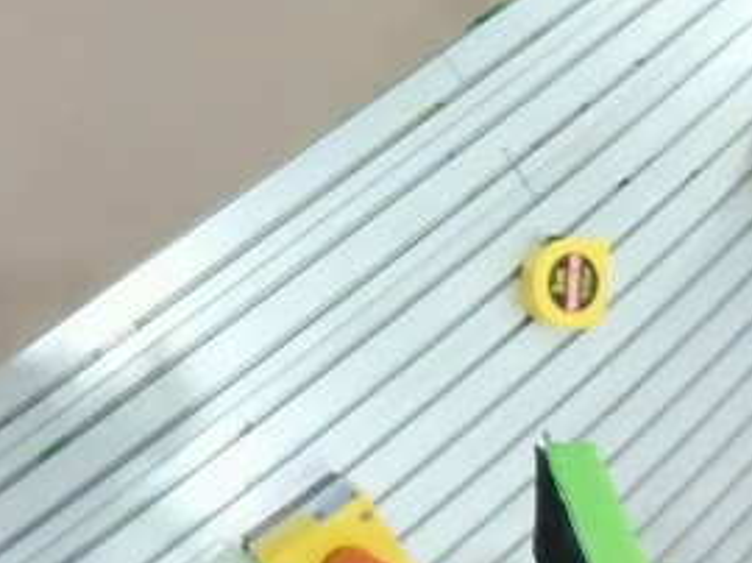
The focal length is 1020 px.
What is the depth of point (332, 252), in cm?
62.3
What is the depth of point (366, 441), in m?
0.622
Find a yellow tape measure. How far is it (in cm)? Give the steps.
Pixel: (566, 280)
Endpoints: (562, 238), (562, 327)
Apparent size = 327 - 238 = 89 px
Real size ≈ 5.8 cm
Distance from the camera = focal length × real size / apparent size = 1020 × 5.8 / 89 = 66.5 cm
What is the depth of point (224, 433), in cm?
60.2
